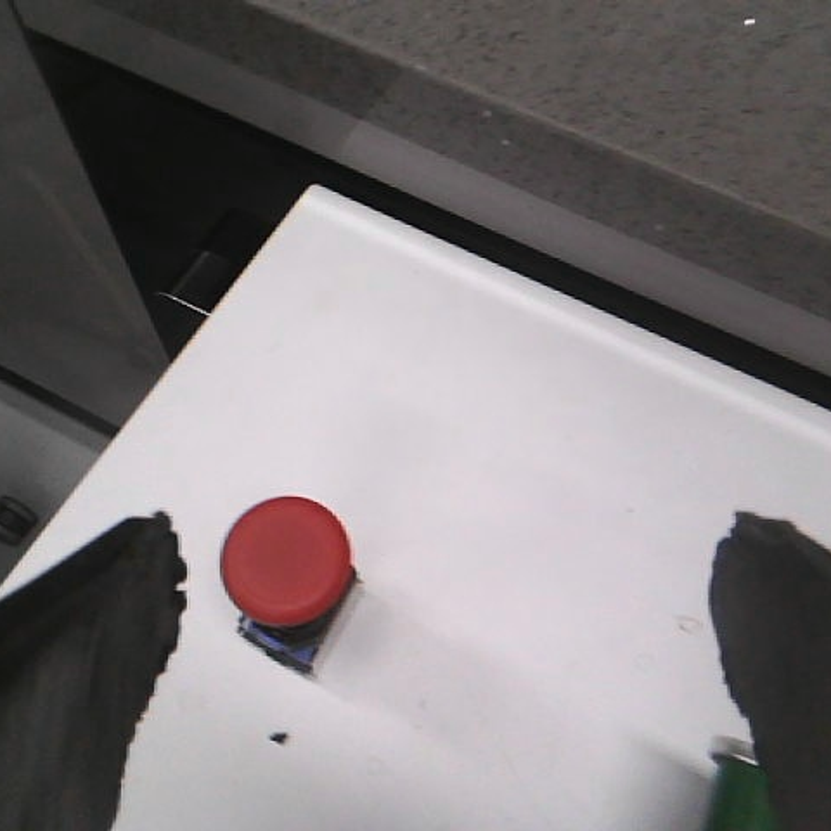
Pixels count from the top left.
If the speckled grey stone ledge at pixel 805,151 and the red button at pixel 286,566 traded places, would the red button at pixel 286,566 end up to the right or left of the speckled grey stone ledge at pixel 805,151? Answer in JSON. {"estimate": "right"}
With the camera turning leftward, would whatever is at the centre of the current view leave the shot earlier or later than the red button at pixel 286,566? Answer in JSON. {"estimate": "earlier"}
